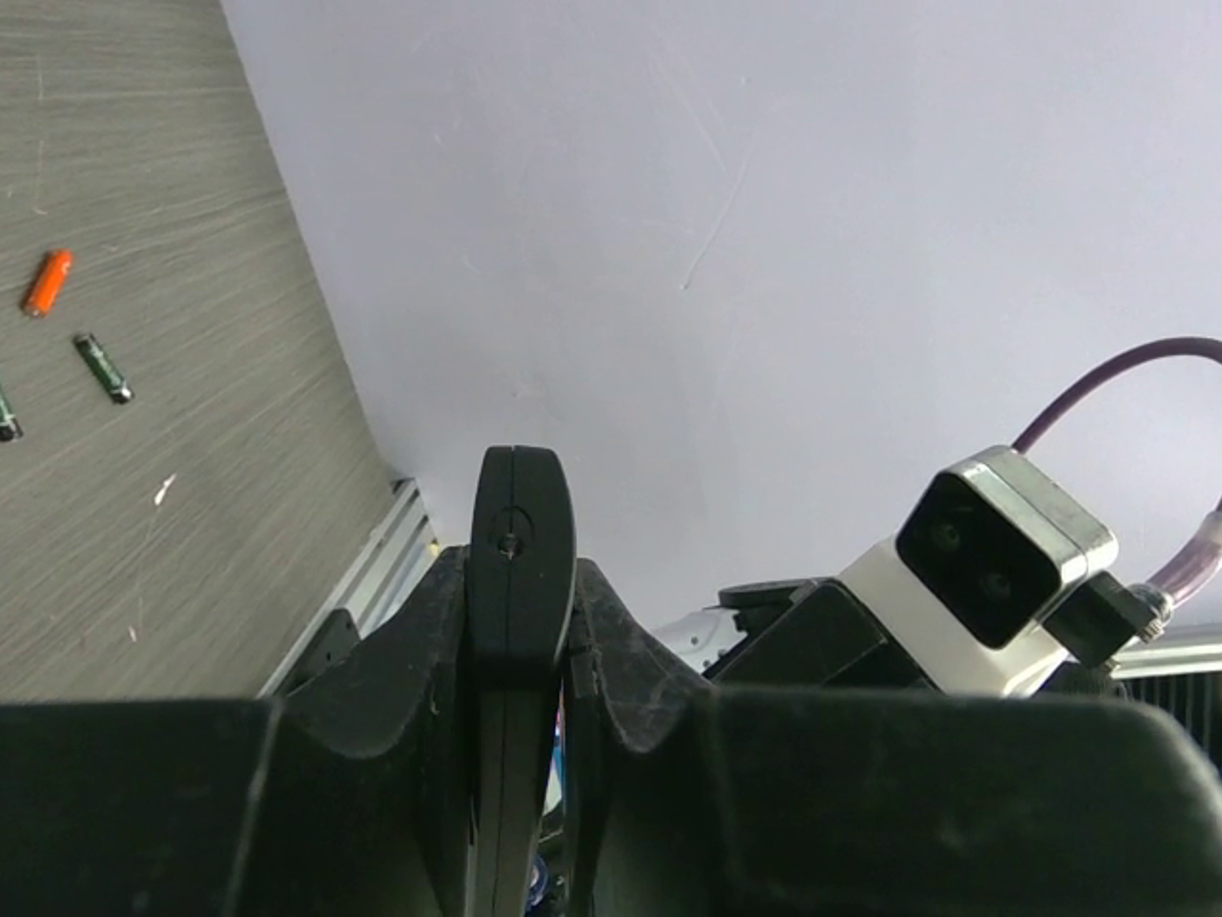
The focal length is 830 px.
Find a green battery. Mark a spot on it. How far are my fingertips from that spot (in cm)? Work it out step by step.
Where the fingertips would meet: pixel (511, 562), depth ≈ 14.9 cm
Green battery: pixel (104, 371), depth ≈ 45.9 cm
Forward = object depth - fingertip depth = 45.9 - 14.9 = 31.0 cm
Right of the fingertips ≈ -23.5 cm
Down from the fingertips ≈ -6.8 cm
Distance = √(forward² + right² + down²) = √(31.0² + (-23.5)² + (-6.8)²) = 39.5 cm
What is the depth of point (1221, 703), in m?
3.40
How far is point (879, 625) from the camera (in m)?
0.23
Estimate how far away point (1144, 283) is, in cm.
65.0
